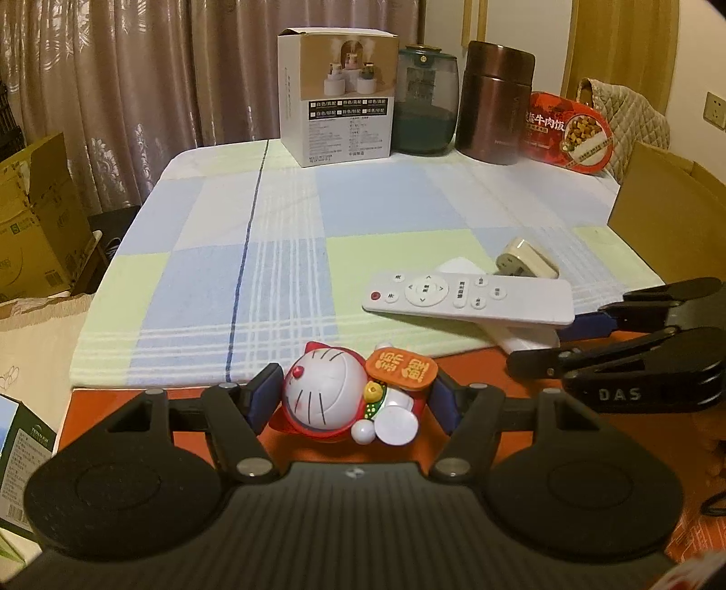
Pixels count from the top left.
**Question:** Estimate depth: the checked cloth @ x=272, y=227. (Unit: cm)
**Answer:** roughly 31.8 cm

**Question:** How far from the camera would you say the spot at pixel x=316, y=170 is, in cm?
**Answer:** roughly 41.9 cm

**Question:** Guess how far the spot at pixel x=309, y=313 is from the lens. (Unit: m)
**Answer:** roughly 0.238 m

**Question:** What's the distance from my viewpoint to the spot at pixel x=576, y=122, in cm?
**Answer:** roughly 46.1 cm

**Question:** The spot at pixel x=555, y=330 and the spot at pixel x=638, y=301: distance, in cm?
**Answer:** roughly 7.1 cm

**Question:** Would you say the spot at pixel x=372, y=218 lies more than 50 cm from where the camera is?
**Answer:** nope

